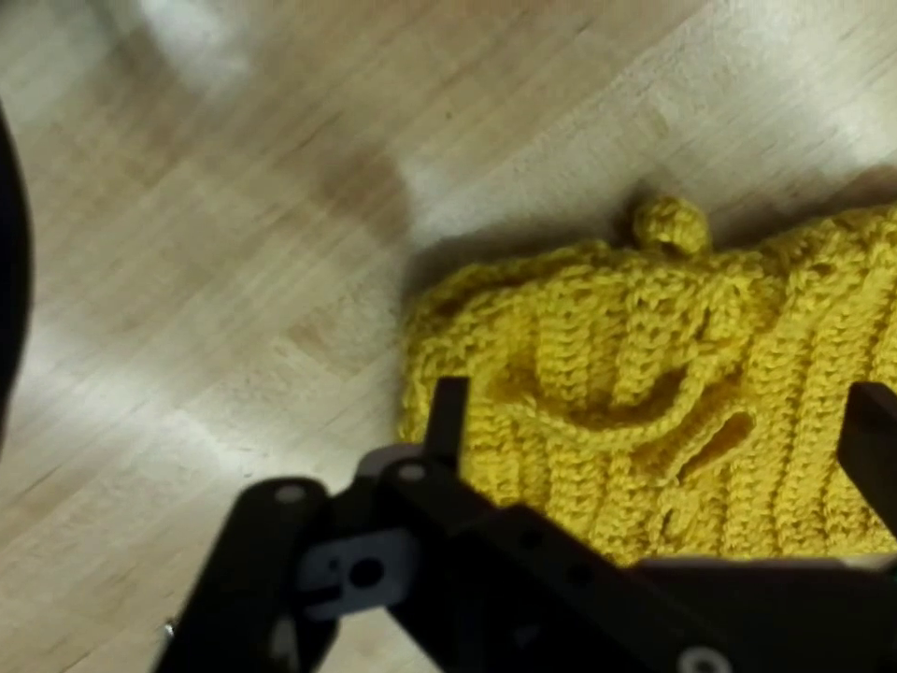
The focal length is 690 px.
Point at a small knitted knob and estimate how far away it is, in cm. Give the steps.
Pixel: (672, 232)
Edges: (635, 220), (710, 231)
Apparent size = √((710 - 635)² + (231 - 220)²) = 76 px
Real size ≈ 2.2 cm
Distance = focal length × real size / apparent size = 690 × 2.2 / 76 = 20.0 cm
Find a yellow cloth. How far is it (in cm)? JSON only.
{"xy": [664, 358], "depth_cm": 21.7}
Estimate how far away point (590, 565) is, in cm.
8.7
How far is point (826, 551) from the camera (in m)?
0.29
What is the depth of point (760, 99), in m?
0.20
